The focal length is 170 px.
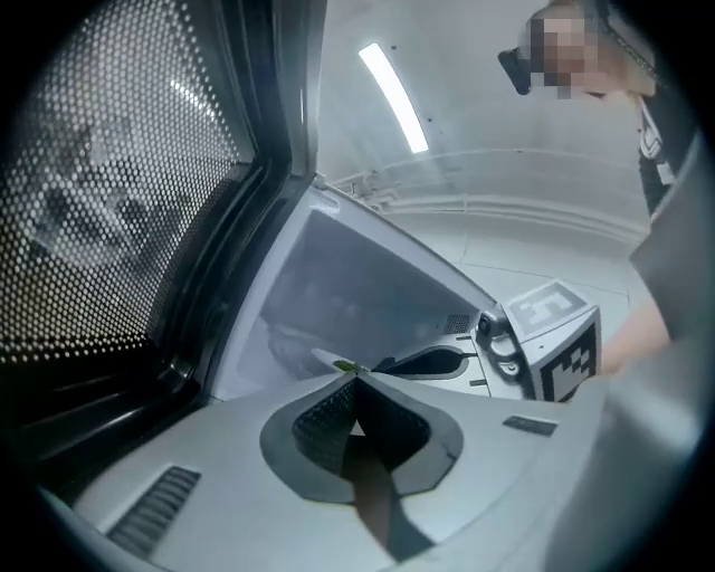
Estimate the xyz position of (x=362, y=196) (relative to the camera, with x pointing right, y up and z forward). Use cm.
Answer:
(8.6, 161.9, 288.8)

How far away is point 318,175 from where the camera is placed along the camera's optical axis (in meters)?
0.146

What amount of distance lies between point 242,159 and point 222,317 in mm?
101

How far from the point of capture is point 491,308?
244 mm

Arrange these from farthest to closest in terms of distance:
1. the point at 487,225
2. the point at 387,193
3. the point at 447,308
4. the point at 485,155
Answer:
the point at 387,193, the point at 487,225, the point at 485,155, the point at 447,308

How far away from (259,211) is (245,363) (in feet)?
0.439

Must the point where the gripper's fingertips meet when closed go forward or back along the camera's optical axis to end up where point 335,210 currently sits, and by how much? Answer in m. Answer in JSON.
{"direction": "forward", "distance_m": 0.054}

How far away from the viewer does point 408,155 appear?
2.158 meters

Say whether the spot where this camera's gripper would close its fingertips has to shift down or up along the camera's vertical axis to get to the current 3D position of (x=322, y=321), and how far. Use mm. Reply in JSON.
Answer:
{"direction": "down", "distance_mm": 39}

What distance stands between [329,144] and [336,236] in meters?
3.298

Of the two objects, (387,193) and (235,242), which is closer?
(235,242)

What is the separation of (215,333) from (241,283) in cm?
4.0

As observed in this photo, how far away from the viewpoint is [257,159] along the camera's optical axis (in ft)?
0.255

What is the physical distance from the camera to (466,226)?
2304mm

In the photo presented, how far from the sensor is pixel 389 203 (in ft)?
8.559

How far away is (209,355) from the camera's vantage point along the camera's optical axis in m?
0.090

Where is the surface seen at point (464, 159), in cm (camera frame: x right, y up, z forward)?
(153.5, 181.3, 187.3)

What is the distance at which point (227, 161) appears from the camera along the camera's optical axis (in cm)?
6.2

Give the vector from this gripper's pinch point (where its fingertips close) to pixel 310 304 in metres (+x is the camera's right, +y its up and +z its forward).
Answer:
(-0.124, 0.004, 0.292)

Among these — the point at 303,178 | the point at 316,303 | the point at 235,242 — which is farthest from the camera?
the point at 316,303

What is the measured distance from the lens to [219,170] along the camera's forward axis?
0.200 ft

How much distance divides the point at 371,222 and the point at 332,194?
0.167 ft

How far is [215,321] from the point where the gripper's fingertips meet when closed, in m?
0.107

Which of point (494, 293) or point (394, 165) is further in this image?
point (394, 165)

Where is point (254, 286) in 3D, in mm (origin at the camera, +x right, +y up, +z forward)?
(-85, -2, 126)

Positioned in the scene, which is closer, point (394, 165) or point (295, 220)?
point (295, 220)

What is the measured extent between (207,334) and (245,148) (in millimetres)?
113
